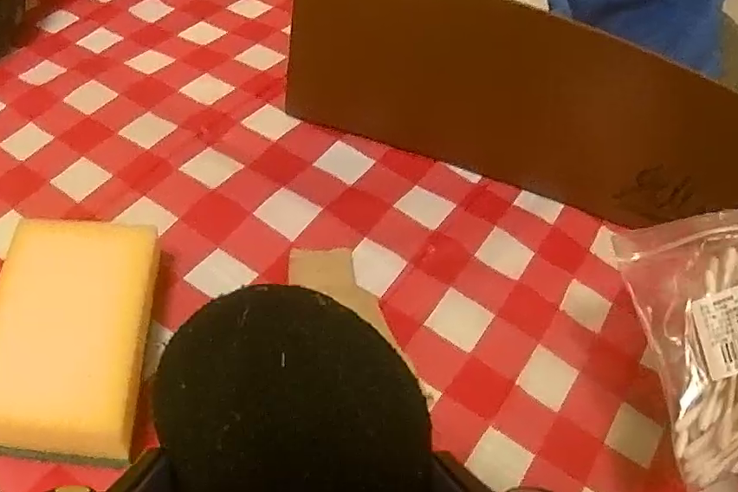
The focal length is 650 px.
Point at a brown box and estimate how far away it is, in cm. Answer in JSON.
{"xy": [426, 41], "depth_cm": 31.6}
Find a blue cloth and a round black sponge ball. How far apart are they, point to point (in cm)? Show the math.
Blue cloth: at (662, 5), depth ≈ 39.3 cm
Round black sponge ball: at (296, 436), depth ≈ 13.9 cm
Gap across the image ≈ 37.6 cm
Depth gap = 39.3 - 13.9 = 25.4 cm
Distance = √(gap across the image² + depth gap²) = √(37.6² + 25.4²) = 45.4 cm
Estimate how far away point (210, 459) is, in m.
0.14
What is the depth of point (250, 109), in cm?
39.3
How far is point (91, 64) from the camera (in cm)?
41.2
